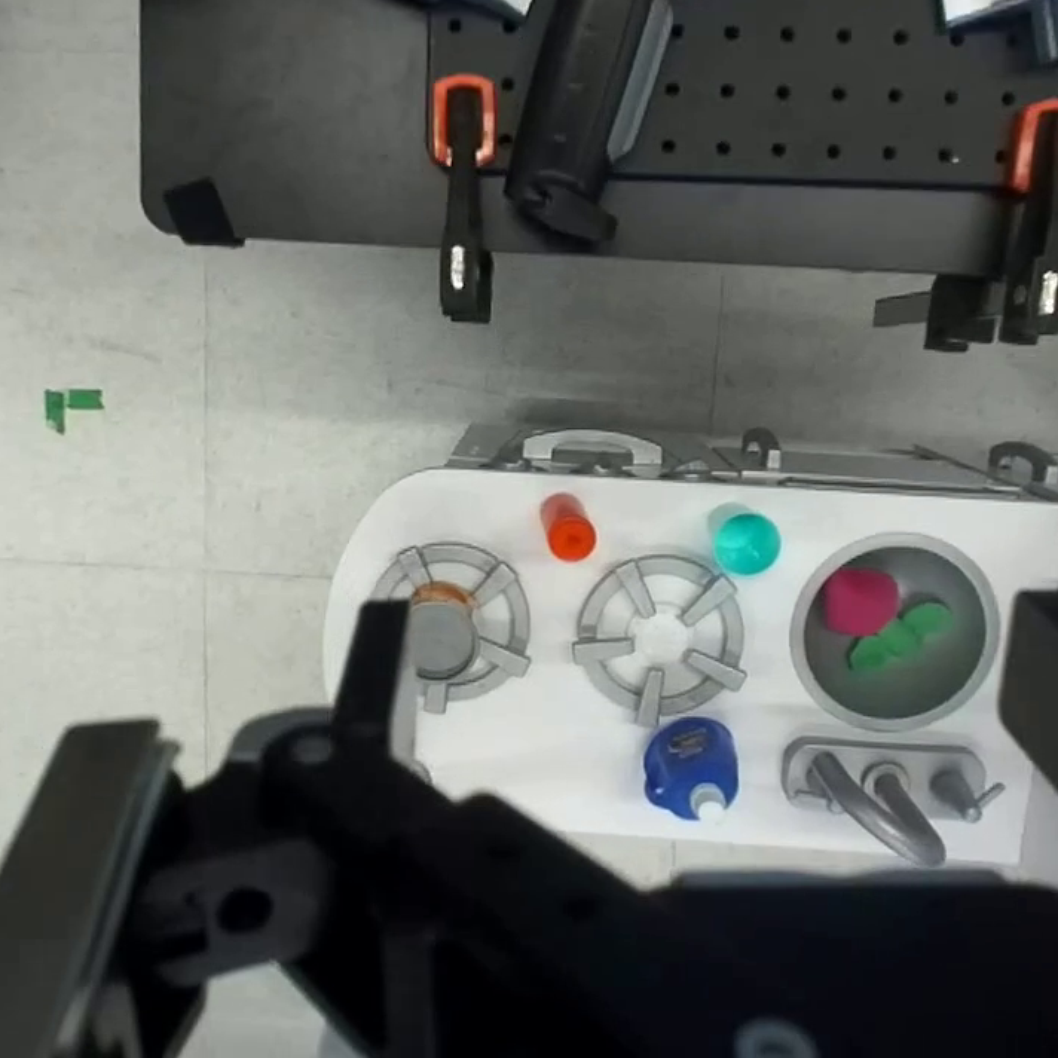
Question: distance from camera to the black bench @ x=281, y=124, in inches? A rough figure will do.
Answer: 21 inches

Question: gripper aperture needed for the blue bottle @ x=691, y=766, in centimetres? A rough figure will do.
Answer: 7 centimetres

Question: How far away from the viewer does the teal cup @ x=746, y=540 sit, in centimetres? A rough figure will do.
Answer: 82 centimetres

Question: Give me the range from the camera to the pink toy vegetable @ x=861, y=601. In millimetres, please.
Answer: 862 millimetres

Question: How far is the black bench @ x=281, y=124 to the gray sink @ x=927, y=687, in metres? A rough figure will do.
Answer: 0.64 metres

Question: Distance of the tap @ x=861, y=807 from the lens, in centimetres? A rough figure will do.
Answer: 82 centimetres

